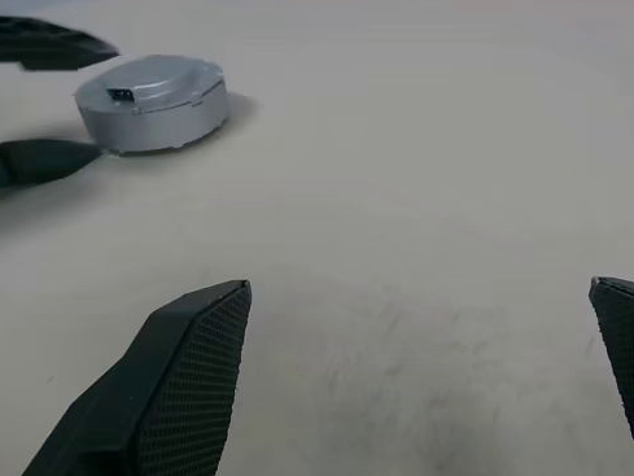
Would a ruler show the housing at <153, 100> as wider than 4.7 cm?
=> yes
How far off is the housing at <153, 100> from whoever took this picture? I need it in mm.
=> 280 mm
